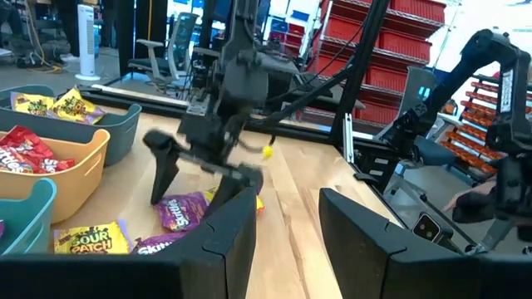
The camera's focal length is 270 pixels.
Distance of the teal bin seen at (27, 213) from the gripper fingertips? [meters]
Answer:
0.304 m
